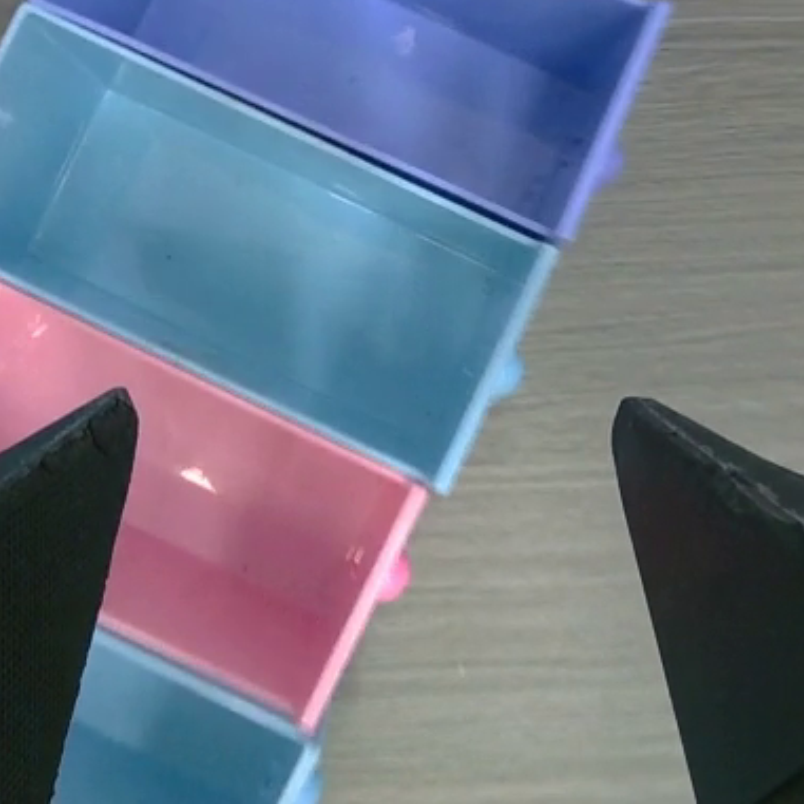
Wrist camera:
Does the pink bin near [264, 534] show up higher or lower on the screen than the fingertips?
lower
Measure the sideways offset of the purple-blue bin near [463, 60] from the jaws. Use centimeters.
2.8 to the right
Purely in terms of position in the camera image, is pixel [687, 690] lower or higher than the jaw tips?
lower
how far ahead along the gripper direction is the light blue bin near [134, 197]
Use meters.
0.144
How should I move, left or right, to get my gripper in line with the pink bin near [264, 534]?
left
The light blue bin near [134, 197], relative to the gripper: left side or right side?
left
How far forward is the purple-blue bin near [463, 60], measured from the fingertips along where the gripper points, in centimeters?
18.2
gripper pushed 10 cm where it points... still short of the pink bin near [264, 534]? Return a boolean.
false
